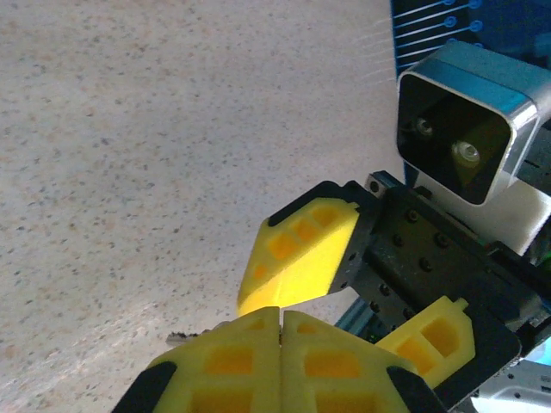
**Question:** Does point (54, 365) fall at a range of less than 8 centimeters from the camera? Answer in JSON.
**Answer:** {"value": false}

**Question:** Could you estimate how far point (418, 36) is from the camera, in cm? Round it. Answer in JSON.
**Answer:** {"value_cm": 63}

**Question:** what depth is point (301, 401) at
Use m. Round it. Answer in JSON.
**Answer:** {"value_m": 0.05}

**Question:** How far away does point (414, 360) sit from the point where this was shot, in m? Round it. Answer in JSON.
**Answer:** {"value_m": 0.11}

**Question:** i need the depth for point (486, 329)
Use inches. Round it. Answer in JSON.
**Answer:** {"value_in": 4}

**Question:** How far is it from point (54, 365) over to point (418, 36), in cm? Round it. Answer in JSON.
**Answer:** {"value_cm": 72}

